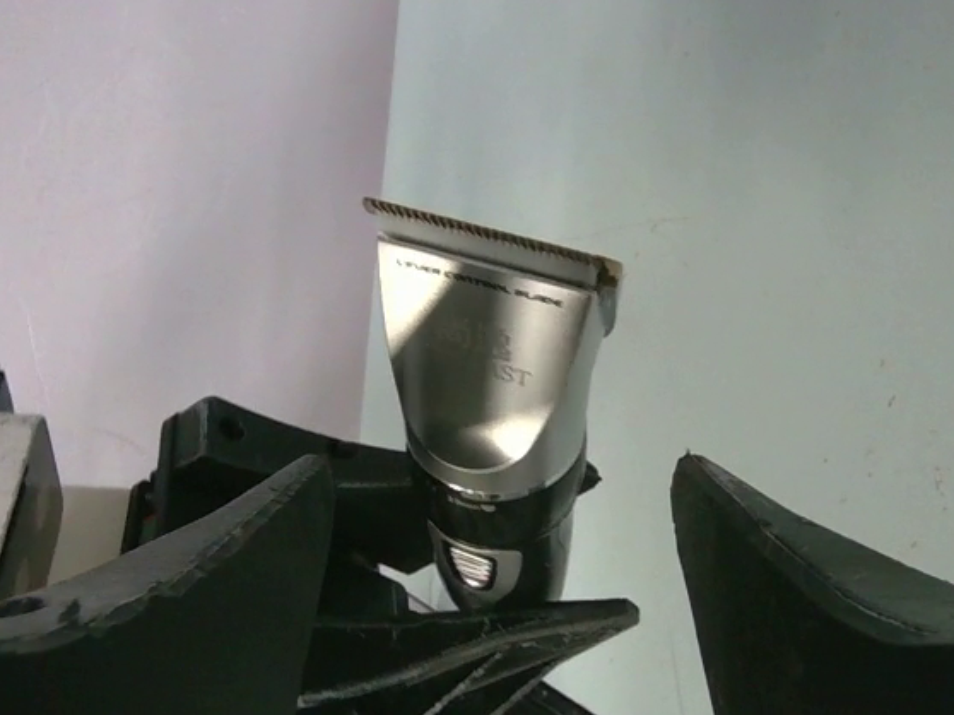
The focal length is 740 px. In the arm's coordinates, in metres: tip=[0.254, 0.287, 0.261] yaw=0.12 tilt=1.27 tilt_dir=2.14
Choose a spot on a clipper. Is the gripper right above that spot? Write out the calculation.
Clipper: at (496, 300)
Going straight down, the gripper lands at: (522, 474)
Offset right in the image: about 0.020 m (as if seen from straight overhead; perspective puts the point's pixel left of the landing spot)
Offset up in the image: about 0.029 m
Image right, in the arm's axes = (cos(yaw), sin(yaw)) = (cos(0.12), sin(0.12)) = (0.993, 0.120)
Image up, in the arm's axes = (-sin(yaw), cos(yaw)) = (-0.120, 0.993)
Move = offset right * image right + offset up * image up = 0.020 * (0.993, 0.120) + 0.029 * (-0.120, 0.993) = (0.016, 0.031) m
Target = tip + move = (0.254, 0.287) + (0.016, 0.031) = (0.270, 0.318) m
Length of the move = sqrt(0.016^2 + 0.031^2) = 0.035 m
Lined up (within 0.02 m)? 0.035 >= 0.02, so no
